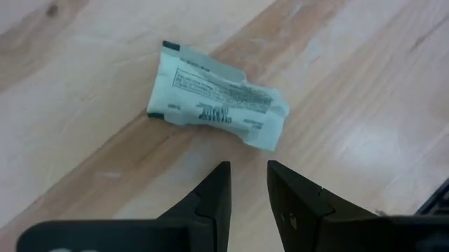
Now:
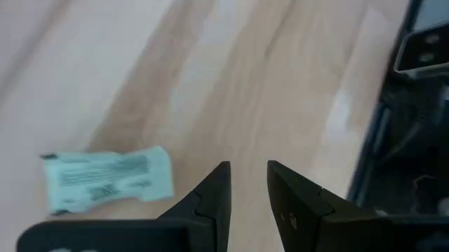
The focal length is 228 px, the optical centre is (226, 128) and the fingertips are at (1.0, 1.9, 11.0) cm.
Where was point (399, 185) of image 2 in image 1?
out of view
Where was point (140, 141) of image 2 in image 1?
[262, 74]
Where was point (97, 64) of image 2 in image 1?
out of view
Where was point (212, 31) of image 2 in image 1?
out of view
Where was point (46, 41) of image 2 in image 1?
out of view
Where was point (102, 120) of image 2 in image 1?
[237, 31]
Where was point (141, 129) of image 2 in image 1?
[268, 61]
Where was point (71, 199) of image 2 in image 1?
[176, 105]
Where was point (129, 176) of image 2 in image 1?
[244, 107]
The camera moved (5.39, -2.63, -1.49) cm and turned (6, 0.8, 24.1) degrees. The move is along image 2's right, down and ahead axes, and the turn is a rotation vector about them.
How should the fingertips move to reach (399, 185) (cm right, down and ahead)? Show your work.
In image 1: out of view, so can't triangulate
Depth ≈ 19.0 cm
Right of the camera ≈ 14.6 cm
Down from the camera ≈ 4.8 cm
From the fingertips = (right, down, depth) - fingertips = (14.6, 4.8, 19.0) - (1.0, 1.9, 11.0) = (13.6, 2.9, 8.0) cm
Between the fingers? no
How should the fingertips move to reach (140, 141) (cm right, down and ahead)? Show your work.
In image 1: (262, 74)
Lens distortion: small
With the camera's turn undone = (262, 74) rotated by (-6, -0.8, -24.1) degrees = (238, 89)
Shift in x = 238 - 140 = 98 px
Pixels from centre = 238 - 226 = 12 px
Depth = (focal length · move right - pixels from centre · move ahead) / shift = (228 · 5.39 - 12 · (-1.49)) / 98 = (1228.92 - (-17.88)) / 98 = 1246.8 / 98 = 12.7 cm
Right of the camera = (x - centre x) · depth / focal length = (140 - 226) · 12.7 / 228 = -4.8 cm
Down from the camera = (y - centre y) · depth / focal length = (141 - 128) · 12.7 / 228 = 0.7 cm
From the fingertips = (right, down, depth) - fingertips = (-4.8, 0.7, 12.7) - (1.0, 1.9, 11.0) = (-5.8, -1.2, 1.7) cm
Between the fingers? no
